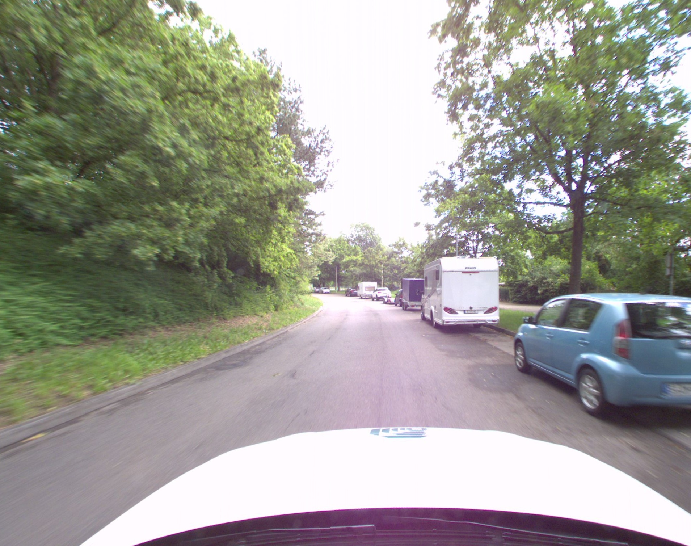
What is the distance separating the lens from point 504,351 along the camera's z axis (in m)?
8.29

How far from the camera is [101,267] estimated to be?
1099 cm

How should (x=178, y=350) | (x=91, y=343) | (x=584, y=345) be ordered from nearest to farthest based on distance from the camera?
(x=584, y=345)
(x=91, y=343)
(x=178, y=350)

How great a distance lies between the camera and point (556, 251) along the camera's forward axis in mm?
16775

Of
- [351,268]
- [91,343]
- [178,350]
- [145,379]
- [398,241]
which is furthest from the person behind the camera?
[351,268]

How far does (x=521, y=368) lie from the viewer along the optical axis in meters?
6.24

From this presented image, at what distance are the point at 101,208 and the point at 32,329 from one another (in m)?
3.05

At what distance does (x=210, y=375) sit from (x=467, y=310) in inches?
347

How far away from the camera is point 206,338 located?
32.5 feet

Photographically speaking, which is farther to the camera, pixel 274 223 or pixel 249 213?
pixel 274 223

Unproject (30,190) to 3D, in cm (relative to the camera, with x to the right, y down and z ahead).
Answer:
(-474, -122, 624)

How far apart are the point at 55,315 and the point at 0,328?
0.94 metres

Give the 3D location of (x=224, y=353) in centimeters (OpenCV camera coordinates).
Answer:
(-288, 196, 903)

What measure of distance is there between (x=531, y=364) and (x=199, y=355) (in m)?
7.06

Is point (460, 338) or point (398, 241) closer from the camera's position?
point (460, 338)

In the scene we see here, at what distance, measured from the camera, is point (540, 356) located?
17.7ft

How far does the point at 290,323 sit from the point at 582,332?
13373 mm

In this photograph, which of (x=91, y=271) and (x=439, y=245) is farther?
(x=439, y=245)

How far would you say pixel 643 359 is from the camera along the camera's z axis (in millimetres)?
3520

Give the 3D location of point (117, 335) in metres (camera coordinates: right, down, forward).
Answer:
(-4.70, 1.32, 8.10)

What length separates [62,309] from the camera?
7.18m

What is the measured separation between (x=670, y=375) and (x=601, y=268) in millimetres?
33973

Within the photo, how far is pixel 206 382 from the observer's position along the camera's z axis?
653 cm
